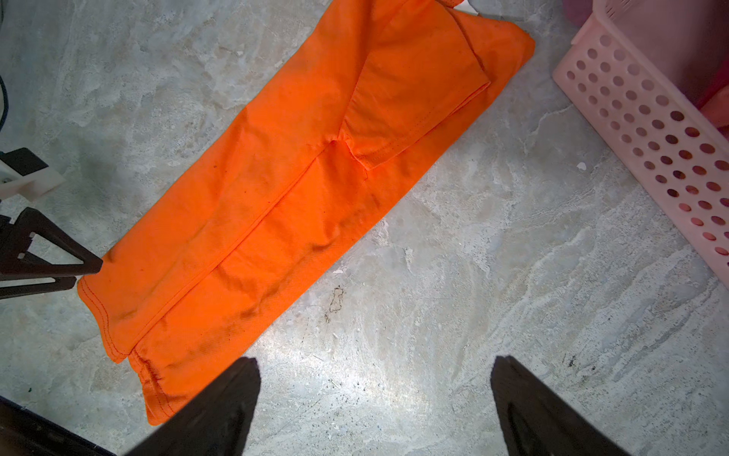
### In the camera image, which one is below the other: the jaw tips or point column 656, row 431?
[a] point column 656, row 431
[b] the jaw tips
a

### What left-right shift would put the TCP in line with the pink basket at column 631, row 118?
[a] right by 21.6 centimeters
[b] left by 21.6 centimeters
a

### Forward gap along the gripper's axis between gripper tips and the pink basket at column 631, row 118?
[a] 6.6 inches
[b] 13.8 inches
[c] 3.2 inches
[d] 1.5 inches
a

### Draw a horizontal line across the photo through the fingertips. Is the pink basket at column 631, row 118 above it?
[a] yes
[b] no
a

